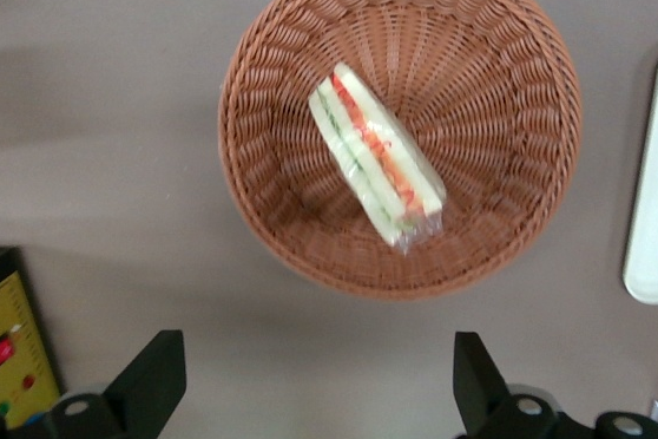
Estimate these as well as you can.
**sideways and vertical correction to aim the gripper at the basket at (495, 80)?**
right: 133 mm / up: 107 mm

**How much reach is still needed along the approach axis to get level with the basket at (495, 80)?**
248 mm

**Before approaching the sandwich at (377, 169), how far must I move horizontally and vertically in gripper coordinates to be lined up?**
right: 28 mm / up: 40 mm

